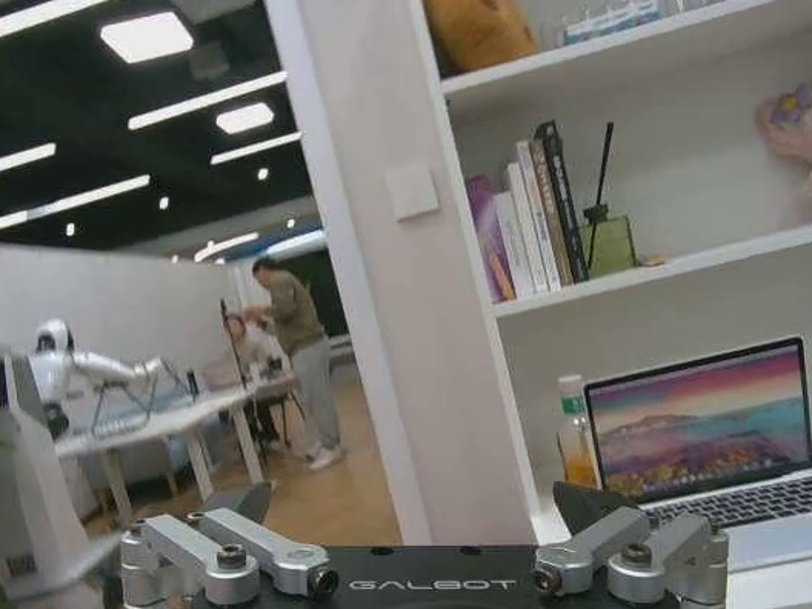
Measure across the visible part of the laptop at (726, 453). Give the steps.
True size ≈ 27.9 cm
Endpoints: (704, 356), (752, 566)
Size in the image = √((752 - 704)² + (566 - 356)²) = 215 px
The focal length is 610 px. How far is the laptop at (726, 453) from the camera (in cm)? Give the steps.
Distance = focal length × true size / size in the image = 610 × 27.9 / 215 = 79.2 cm
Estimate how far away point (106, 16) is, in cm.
400.6
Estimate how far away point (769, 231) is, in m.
1.091
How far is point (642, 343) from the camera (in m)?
1.140
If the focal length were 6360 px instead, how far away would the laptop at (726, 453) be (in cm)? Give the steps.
Distance = focal length × true size / size in the image = 6360 × 27.9 / 215 = 825.3 cm
